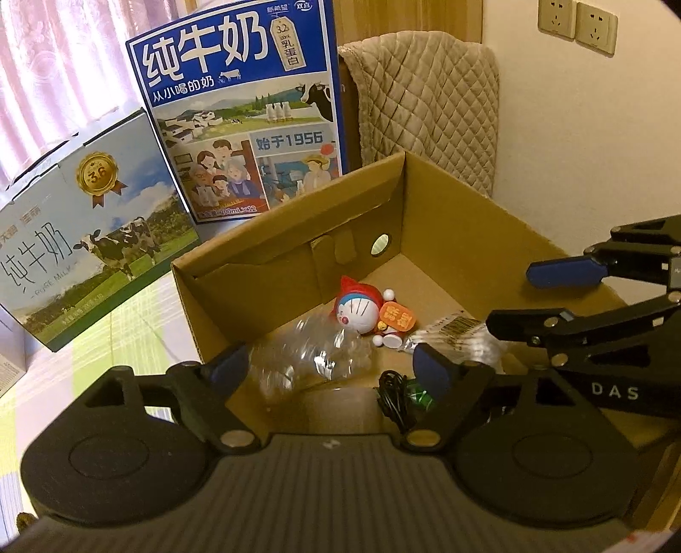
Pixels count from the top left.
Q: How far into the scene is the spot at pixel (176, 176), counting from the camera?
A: 36.4 cm.
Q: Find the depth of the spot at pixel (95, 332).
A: 32.0 cm.
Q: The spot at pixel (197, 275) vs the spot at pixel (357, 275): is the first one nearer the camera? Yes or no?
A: Yes.
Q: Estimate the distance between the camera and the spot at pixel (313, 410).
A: 24.0 cm.
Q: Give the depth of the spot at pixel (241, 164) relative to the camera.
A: 35.8 cm.
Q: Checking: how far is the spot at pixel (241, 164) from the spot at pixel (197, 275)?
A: 19.9 cm.
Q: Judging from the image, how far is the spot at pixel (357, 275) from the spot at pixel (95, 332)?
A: 33.8 cm.
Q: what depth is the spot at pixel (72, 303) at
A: 29.1 cm.
